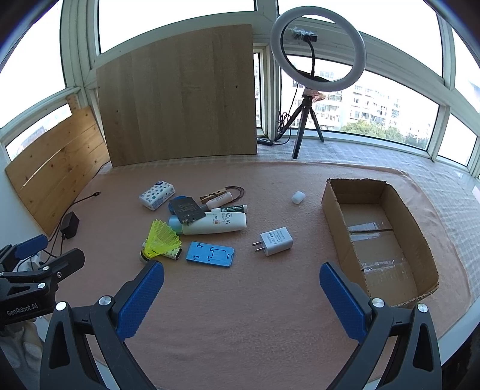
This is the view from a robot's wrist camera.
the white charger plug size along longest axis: 0.065 m.
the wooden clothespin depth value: 0.393 m.
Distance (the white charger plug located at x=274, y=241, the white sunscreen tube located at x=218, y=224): 0.100 m.
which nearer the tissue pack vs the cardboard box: The cardboard box.
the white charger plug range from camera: 0.288 m.
